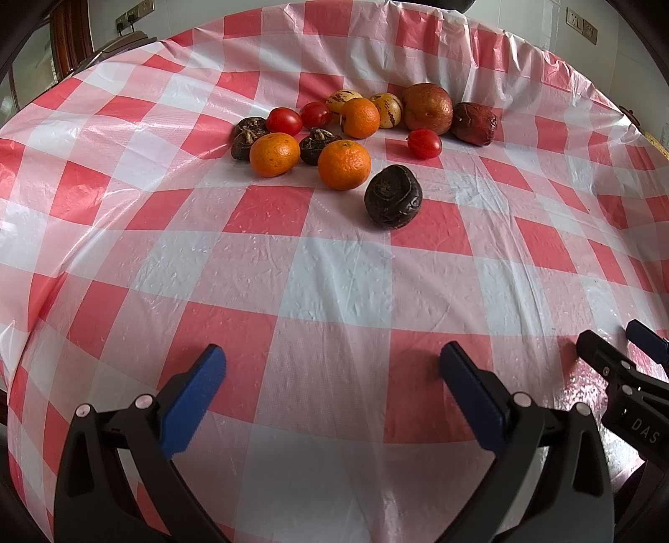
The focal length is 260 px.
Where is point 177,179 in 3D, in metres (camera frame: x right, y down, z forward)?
(-0.160, -0.098, 0.215)

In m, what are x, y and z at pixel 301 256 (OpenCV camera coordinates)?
(-0.019, -0.011, 0.151)

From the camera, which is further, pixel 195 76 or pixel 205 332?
pixel 195 76

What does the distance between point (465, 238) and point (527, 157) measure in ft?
0.80

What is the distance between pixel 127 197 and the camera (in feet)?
0.62

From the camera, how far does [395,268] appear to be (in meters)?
0.15

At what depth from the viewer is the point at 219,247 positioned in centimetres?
15.7

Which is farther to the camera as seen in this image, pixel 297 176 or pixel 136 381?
pixel 297 176

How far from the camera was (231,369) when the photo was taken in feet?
0.36

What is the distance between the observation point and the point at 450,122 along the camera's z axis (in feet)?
0.78

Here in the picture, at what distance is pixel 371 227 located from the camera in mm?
166

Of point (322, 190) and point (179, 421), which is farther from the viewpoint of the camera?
point (322, 190)

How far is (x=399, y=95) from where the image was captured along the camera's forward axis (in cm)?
26.4

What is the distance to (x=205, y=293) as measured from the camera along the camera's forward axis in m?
0.14

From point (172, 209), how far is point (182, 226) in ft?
0.11

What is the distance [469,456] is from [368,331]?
0.08 meters

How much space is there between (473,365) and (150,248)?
21.3 cm

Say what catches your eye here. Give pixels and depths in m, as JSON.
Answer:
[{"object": "dark wrinkled fruit", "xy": [393, 196], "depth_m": 0.151}, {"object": "checked tablecloth", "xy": [334, 292], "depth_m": 0.136}, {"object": "large reddish-brown fruit", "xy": [427, 109], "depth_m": 0.225}]
